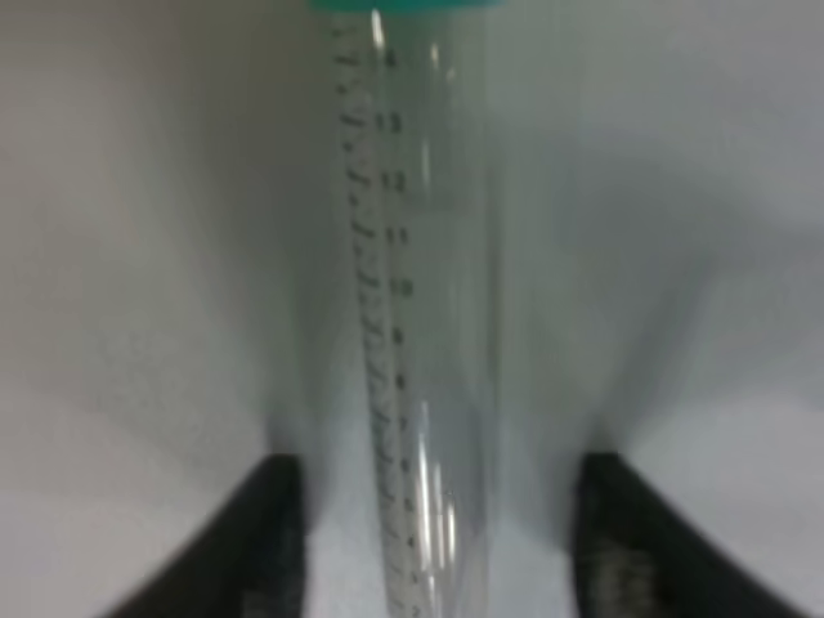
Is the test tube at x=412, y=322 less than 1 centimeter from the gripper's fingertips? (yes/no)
No.
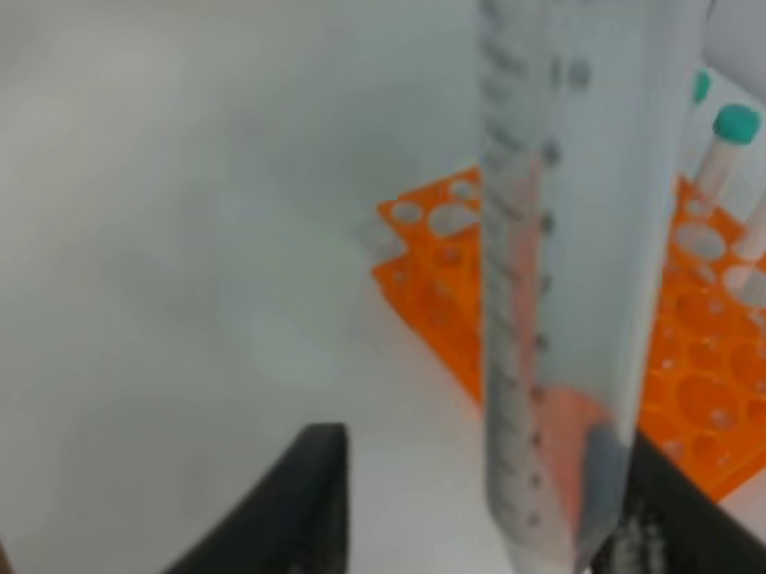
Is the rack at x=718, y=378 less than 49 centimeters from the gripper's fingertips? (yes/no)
Yes.
